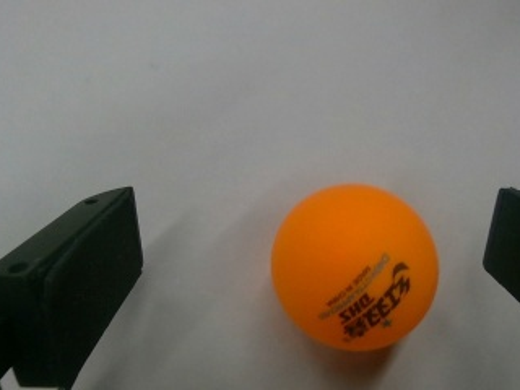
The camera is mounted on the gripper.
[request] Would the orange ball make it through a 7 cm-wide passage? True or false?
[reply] True
